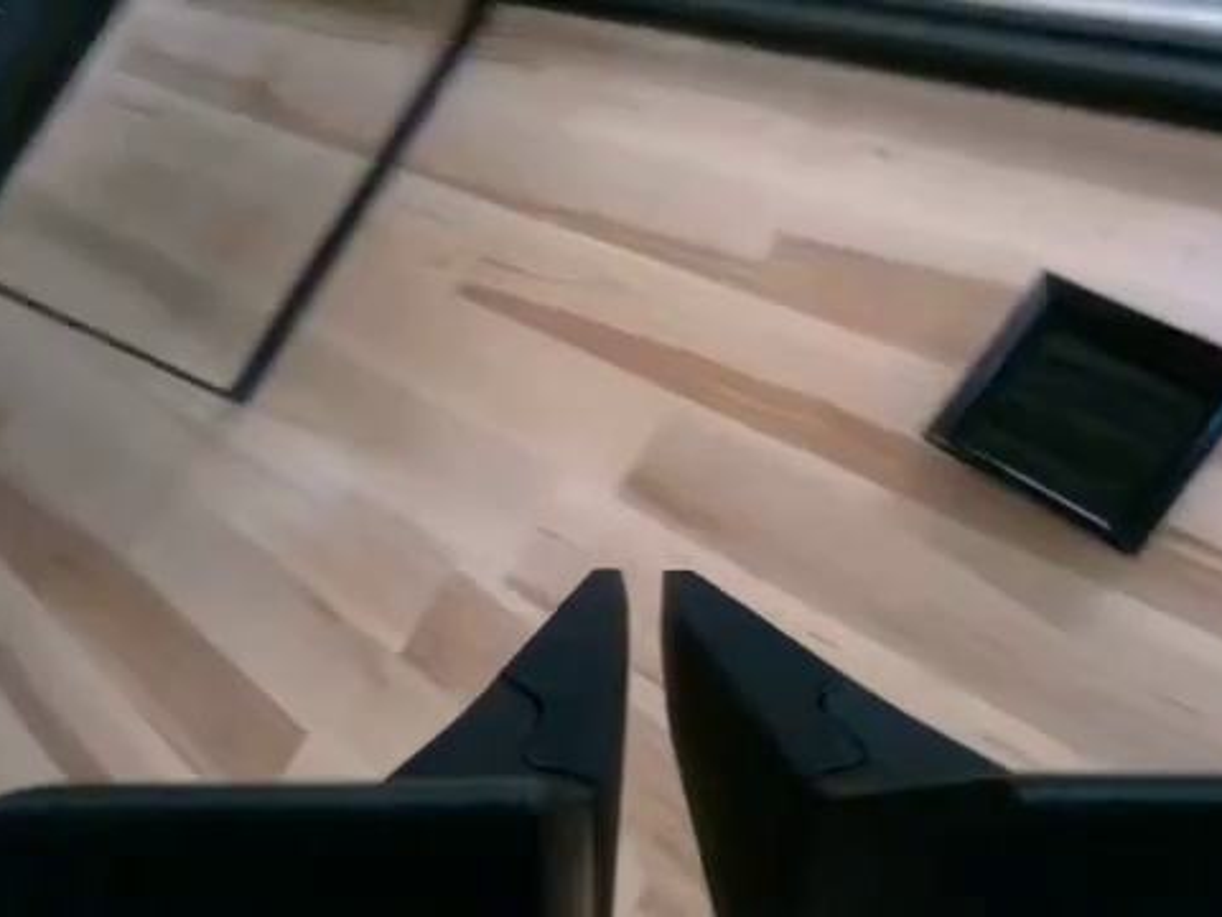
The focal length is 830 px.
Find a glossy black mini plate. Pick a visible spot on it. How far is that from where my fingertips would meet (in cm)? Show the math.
Where the fingertips would meet: at (652, 601), depth ≈ 10.9 cm
Glossy black mini plate: at (1098, 403), depth ≈ 23.4 cm
Forward = object depth - fingertip depth = 23.4 - 10.9 = 12.5 cm
Right of the fingertips ≈ 13.9 cm
Down from the fingertips ≈ -3.5 cm
Distance = sqrt(forward^2 + right^2 + down^2) = sqrt(12.5^2 + 13.9^2 + (-3.5)^2) = 19.0 cm
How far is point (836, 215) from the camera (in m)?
0.29
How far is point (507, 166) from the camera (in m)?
0.36
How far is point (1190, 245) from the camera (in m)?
0.24
